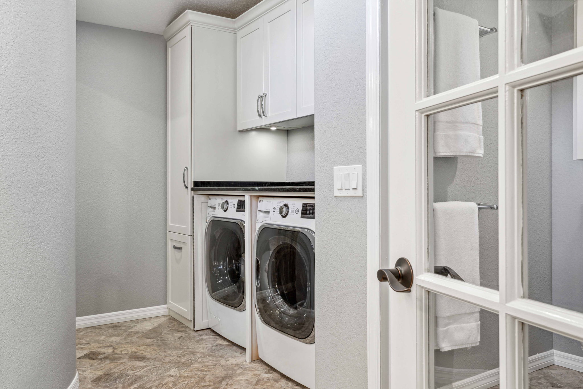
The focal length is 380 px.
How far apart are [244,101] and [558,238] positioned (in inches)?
106

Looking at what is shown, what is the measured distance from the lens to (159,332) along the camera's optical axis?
286cm

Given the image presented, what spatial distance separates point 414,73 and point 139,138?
282 centimetres

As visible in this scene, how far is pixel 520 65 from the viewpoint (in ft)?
2.07

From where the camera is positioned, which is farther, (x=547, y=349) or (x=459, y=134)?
(x=459, y=134)

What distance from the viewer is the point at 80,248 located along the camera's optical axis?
9.91 ft

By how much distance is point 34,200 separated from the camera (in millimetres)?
1479

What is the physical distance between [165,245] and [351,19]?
8.78 ft

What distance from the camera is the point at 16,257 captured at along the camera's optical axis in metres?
1.39

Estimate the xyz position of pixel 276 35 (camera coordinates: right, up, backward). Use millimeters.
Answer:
(-105, 1112, -2695)

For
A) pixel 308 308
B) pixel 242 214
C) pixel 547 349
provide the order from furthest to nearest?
pixel 242 214 > pixel 308 308 > pixel 547 349

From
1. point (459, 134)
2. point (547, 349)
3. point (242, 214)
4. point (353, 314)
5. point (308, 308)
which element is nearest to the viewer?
point (547, 349)

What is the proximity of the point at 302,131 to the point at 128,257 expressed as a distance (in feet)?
5.85

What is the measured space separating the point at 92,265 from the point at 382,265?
2.73 meters

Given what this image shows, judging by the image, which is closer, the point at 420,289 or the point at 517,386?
the point at 517,386

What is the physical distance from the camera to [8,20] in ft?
4.37

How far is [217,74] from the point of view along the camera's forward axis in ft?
9.94

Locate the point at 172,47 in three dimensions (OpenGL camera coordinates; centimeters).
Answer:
(-98, 121, -318)

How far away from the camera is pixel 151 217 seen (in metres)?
3.28

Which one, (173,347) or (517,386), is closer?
(517,386)

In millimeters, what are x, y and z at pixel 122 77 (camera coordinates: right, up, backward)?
(-1390, 963, -3162)

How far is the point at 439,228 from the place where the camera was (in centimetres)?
83

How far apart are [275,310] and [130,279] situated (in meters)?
1.68
